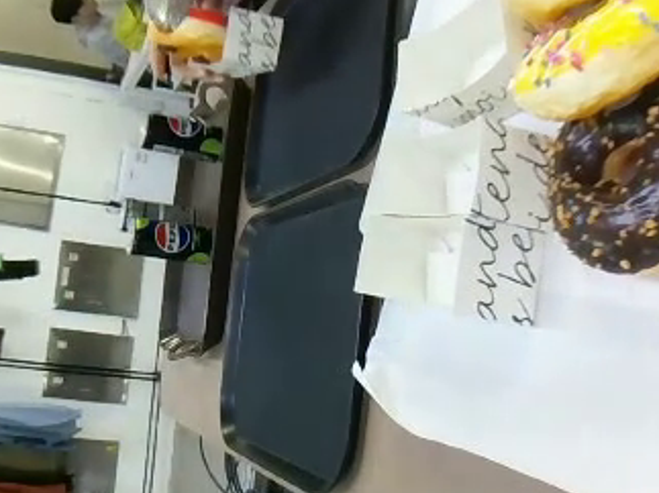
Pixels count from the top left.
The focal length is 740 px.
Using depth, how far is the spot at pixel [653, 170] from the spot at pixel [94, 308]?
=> approximately 298.4 centimeters
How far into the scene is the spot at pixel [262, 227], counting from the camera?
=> approximately 81.4 centimeters
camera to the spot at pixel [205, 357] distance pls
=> approximately 94.4 centimeters
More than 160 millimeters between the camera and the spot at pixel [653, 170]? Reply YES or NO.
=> YES
